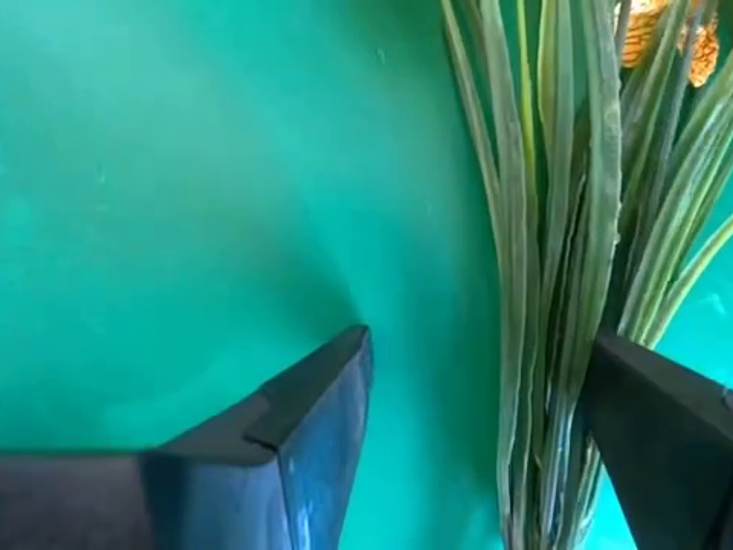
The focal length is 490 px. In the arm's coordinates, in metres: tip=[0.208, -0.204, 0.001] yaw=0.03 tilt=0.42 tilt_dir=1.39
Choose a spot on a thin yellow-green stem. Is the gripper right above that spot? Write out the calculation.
Thin yellow-green stem: at (723, 234)
Going straight down, the gripper lands at: (462, 351)
Gap right in the image ≈ 0.063 m
Gap up in the image ≈ 0.027 m
Image right, in the arm's axes = (cos(yaw), sin(yaw)) = (cos(0.03), sin(0.03)) = (1.000, 0.030)
Image up, in the arm's axes = (-sin(yaw), cos(yaw)) = (-0.030, 1.000)
Move = gap right × image right + gap up × image up = 0.063 × (1.000, 0.030) + 0.027 × (-0.030, 1.000) = (0.062, 0.029) m
Goal = tip + move = (0.208, -0.204) + (0.062, 0.029) = (0.270, -0.175) m
Length of the move = √(0.062² + 0.029²) = 0.068 m
Lined up (within 0.02 m)? 0.068 ≥ 0.02, so no
